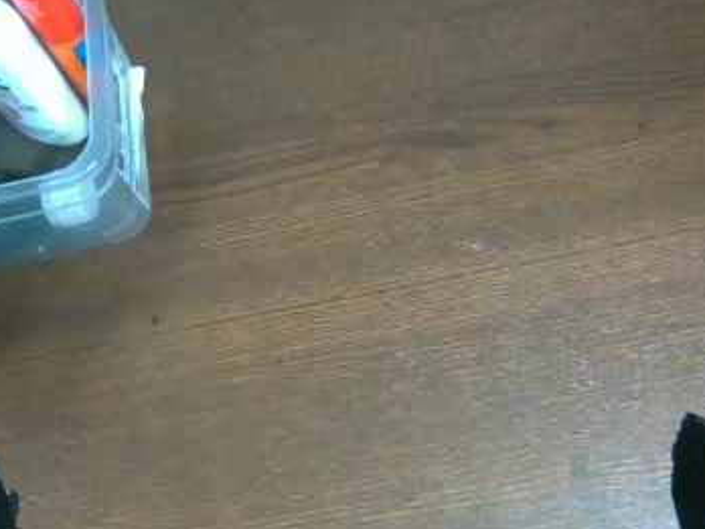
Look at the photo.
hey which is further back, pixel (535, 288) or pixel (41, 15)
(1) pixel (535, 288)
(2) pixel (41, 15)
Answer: 1
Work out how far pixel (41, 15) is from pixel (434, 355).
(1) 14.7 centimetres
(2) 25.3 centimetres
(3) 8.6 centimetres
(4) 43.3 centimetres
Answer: 2
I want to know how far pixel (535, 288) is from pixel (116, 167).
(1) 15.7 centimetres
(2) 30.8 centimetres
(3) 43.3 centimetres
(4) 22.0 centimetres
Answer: 4
